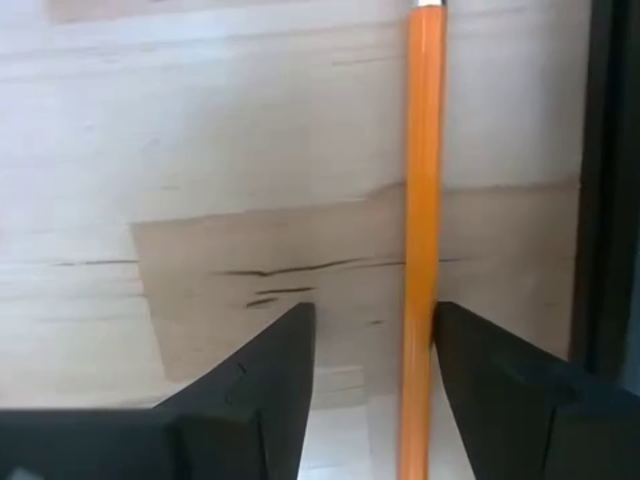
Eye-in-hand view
| tool-frame up/down offset to the orange pencil | Up 0.067 m |
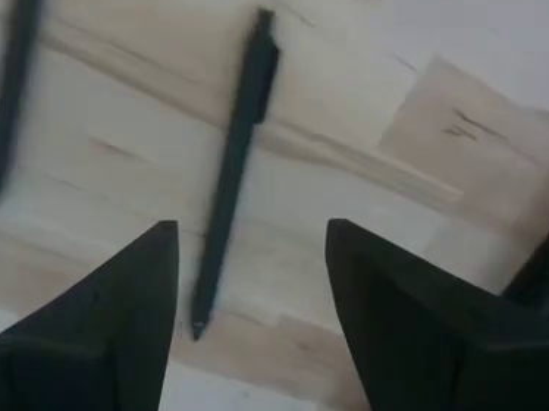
| tool-frame up/down offset to the black pen at <259, 63> | Up 0.024 m |
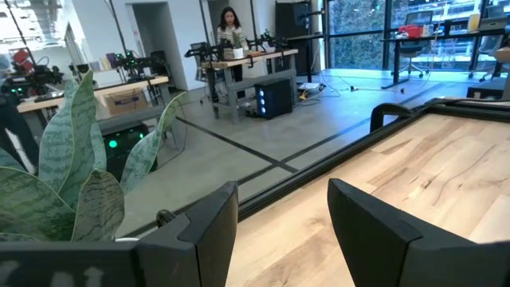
| tool-frame up/down offset to the plant at <62, 206> | Down 0.040 m |
